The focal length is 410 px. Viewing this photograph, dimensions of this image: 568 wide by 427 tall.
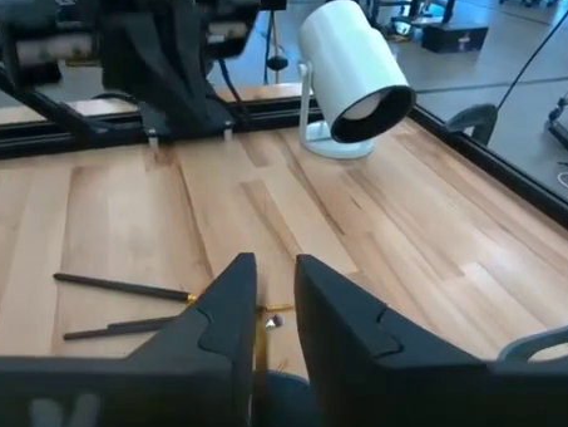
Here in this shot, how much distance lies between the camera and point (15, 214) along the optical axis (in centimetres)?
41.7

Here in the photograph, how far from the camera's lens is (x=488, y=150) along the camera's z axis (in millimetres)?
579

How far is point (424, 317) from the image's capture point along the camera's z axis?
0.357m

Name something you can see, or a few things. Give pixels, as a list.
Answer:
- thin brush (257, 348)

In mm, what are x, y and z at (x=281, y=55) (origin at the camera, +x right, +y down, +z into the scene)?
(-11, -470, 1224)

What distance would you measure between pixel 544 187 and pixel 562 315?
19.3cm

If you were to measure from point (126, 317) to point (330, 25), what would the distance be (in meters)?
0.408

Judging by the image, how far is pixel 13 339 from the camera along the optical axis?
297 mm

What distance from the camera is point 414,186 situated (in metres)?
0.525

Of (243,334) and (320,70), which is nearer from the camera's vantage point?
(243,334)

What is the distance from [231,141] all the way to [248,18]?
0.283 m

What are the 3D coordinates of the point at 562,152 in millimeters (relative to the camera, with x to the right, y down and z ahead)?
(1625, -356, 2555)

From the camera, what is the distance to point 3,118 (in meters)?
0.573

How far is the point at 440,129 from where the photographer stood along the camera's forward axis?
0.631 m

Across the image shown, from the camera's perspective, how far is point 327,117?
50.4 cm

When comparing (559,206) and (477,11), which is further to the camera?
(477,11)

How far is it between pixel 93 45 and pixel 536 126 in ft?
10.378

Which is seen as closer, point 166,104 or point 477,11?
point 166,104
